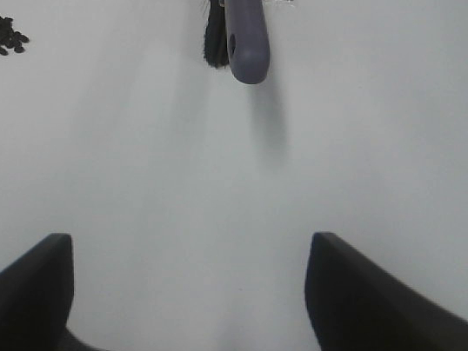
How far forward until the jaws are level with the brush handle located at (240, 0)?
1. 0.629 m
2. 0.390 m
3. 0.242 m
3
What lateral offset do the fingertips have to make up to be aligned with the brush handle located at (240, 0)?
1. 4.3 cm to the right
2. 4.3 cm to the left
1
